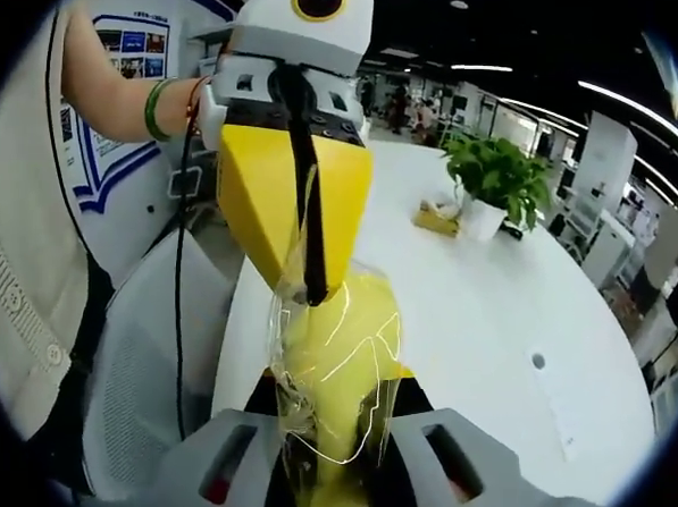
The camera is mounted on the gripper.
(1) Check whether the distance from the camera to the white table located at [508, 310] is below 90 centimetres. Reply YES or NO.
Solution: YES
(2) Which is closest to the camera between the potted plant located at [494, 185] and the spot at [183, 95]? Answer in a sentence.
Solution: In the comparison between the potted plant located at [494, 185] and the spot at [183, 95], the closer to the camera is the spot at [183, 95].
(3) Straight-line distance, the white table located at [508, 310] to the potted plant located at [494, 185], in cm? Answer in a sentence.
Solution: The distance of the white table located at [508, 310] from the potted plant located at [494, 185] is about 30.0 centimetres.
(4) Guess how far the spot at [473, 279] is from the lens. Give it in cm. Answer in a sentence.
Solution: Relative to the camera, the spot at [473, 279] sits at a depth of 51.7 centimetres.
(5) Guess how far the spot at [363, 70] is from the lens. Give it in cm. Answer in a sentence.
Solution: The distance from the camera to the spot at [363, 70] is 458.4 centimetres.
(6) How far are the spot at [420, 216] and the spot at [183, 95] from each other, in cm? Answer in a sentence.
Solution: The 3D distance between the spot at [420, 216] and the spot at [183, 95] comes to 64.2 centimetres.
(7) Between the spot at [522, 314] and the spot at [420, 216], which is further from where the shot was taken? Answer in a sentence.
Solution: Between the spot at [522, 314] and the spot at [420, 216], the one that lies farther from the camera is the spot at [420, 216].
